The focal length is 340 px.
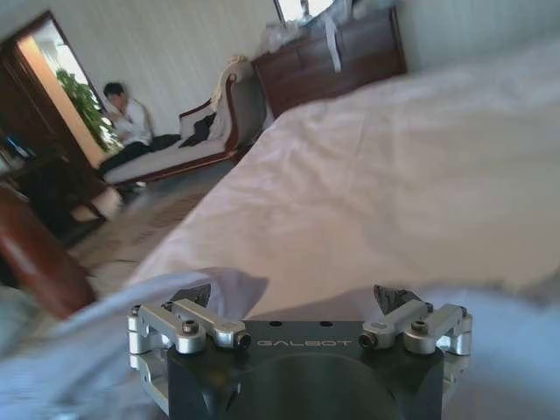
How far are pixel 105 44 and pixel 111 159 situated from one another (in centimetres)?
126.6

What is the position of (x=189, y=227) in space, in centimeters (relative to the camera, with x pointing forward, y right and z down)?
(73.3, -18.5, 3.2)

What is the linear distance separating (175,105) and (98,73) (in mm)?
998

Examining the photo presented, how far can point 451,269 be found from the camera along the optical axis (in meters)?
0.390

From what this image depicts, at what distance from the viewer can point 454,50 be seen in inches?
112.19

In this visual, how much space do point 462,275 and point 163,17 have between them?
3.851 m

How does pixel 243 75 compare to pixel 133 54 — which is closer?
pixel 243 75

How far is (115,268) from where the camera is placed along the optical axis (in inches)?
92.36

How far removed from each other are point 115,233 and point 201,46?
2.011 meters

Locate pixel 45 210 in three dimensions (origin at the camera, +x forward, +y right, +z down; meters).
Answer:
(3.307, -2.251, -0.016)

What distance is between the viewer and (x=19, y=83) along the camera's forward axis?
4.079 m

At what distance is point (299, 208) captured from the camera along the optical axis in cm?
63.3

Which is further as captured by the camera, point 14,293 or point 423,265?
point 14,293

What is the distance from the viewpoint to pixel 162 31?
3454mm

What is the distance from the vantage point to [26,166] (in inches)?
114.03

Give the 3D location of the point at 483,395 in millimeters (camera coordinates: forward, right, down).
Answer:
(236, 144, 128)

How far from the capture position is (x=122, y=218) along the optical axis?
11.119 feet

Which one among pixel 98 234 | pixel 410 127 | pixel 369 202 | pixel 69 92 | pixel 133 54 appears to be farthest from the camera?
pixel 69 92

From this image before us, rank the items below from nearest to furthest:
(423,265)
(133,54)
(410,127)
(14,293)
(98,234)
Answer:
(423,265) < (410,127) < (14,293) < (98,234) < (133,54)

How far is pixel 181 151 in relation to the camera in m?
3.239

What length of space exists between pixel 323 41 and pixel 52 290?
8.493 feet

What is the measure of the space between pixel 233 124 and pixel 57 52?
107.99 inches

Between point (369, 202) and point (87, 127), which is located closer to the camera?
point (369, 202)
